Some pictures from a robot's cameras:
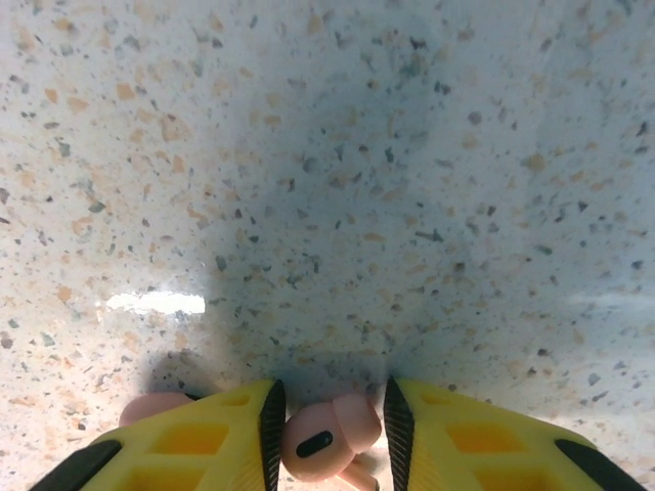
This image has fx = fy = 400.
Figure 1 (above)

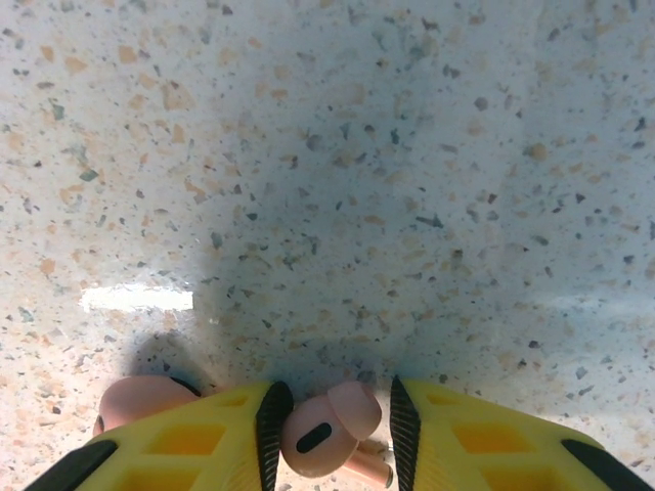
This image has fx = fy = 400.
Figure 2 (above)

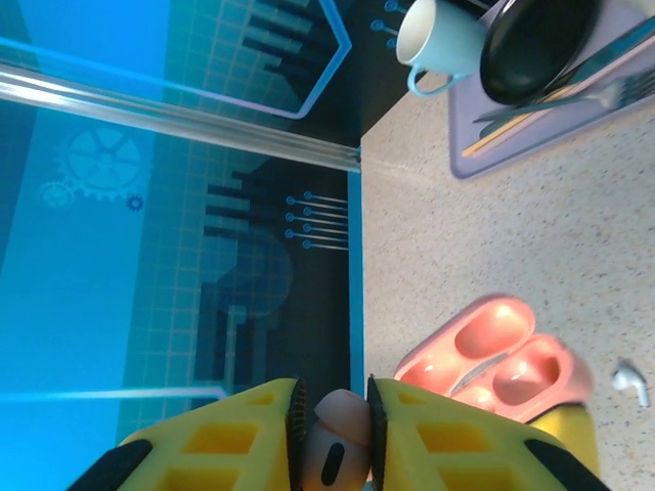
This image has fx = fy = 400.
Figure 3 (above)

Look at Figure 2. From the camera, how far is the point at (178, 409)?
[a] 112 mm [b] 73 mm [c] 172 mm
[b]

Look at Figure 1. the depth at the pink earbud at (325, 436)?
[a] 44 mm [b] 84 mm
[b]

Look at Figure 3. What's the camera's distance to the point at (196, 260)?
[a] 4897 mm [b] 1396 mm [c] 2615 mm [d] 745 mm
[d]

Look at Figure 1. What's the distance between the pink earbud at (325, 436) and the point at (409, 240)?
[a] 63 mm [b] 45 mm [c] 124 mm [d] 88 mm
[b]

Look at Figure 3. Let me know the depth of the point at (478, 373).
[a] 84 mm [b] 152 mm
[b]

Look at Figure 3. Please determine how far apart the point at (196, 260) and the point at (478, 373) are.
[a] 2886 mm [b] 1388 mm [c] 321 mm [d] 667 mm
[d]

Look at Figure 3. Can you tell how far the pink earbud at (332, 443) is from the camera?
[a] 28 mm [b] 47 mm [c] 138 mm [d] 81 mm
[d]

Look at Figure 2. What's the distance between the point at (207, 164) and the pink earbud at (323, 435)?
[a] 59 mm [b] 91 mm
[a]

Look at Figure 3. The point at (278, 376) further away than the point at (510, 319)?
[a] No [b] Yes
[b]

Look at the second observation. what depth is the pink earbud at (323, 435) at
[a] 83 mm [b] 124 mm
[a]

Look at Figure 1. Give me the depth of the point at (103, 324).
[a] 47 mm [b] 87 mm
[b]

